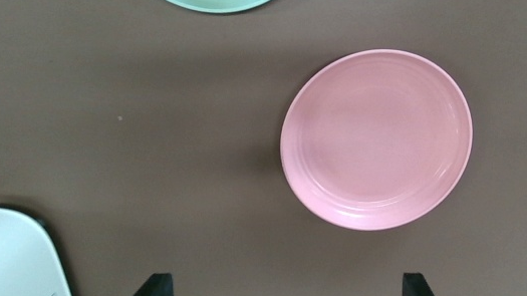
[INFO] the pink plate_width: 7.8 inches
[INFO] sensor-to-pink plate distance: 16.4 inches
